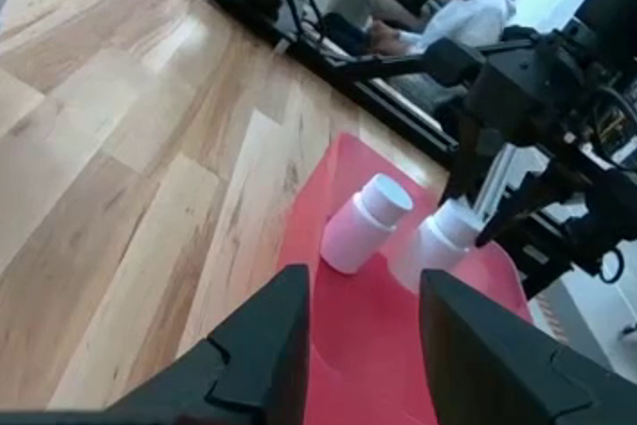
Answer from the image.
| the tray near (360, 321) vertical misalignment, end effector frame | 16.9cm down |
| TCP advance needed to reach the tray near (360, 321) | 26.4cm |
